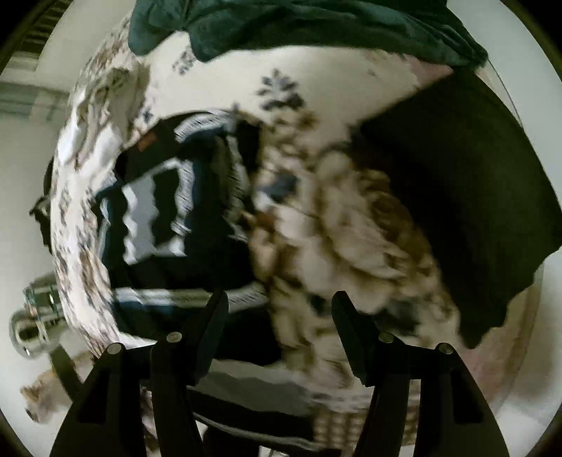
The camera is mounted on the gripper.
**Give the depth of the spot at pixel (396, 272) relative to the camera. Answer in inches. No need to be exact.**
approx. 9 inches

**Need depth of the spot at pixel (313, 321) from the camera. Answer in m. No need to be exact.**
approx. 0.26 metres

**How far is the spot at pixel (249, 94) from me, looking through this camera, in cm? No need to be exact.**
approx. 27 centimetres

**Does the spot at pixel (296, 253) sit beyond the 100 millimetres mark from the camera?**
yep

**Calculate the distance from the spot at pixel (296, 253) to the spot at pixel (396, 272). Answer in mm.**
approx. 120 millimetres

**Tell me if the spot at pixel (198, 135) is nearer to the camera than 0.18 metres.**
nope

